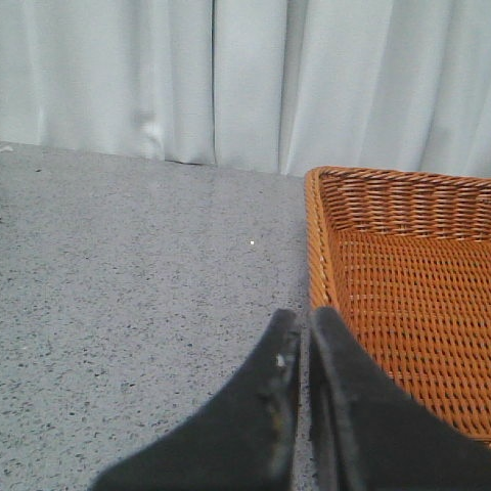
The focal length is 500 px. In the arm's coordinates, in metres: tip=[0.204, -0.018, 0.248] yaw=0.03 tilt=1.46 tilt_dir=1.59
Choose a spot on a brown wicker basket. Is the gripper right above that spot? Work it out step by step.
Brown wicker basket: pixel (457, 318)
Where the gripper would land: below the picture
Error right in the picture ≈ 0.141 m
Error up in the picture ≈ 0.218 m
Picture right, in the arm's axes = (cos(yaw), sin(yaw)) = (cos(0.03), sin(0.03)) = (1.000, 0.030)
Picture up, in the arm's axes = (-sin(yaw), cos(yaw)) = (-0.030, 1.000)
Move = error right × picture right + error up × picture up = 0.141 × (1.000, 0.030) + 0.218 × (-0.030, 1.000) = (0.134, 0.222) m
Goal = tip + move = (0.204, -0.018) + (0.134, 0.222) = (0.338, 0.204) m
Length of the move = √(0.134² + 0.222²) = 0.259 m
Lined up (within 0.02 m)? 0.259 ≥ 0.02, so no
